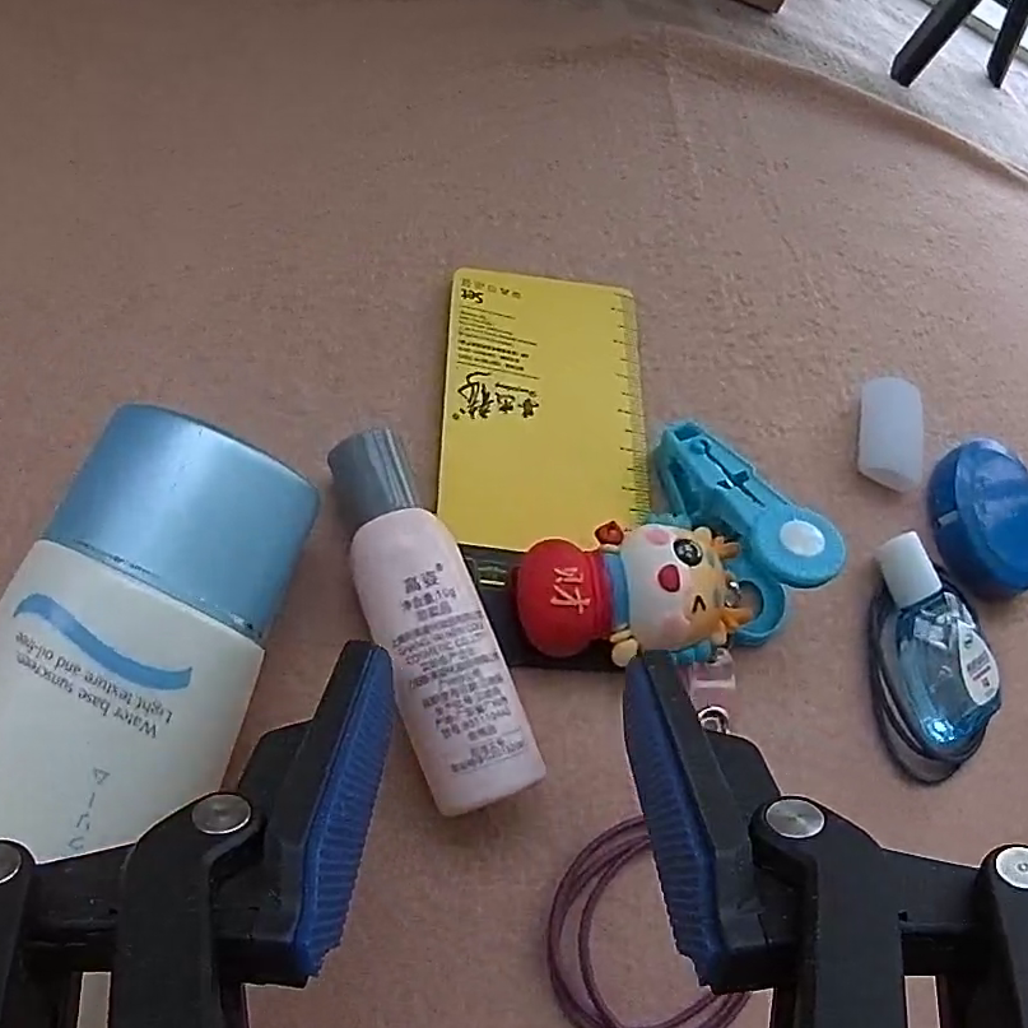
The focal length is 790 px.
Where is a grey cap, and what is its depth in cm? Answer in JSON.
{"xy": [375, 475], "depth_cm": 14.7}
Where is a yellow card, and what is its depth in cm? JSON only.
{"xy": [543, 405], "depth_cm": 17.8}
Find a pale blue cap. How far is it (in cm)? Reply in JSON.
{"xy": [185, 512], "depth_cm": 11.9}
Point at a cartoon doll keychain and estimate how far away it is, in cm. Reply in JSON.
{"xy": [629, 589], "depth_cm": 15.0}
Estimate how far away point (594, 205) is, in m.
0.212
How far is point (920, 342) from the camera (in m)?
0.236
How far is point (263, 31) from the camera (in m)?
0.205
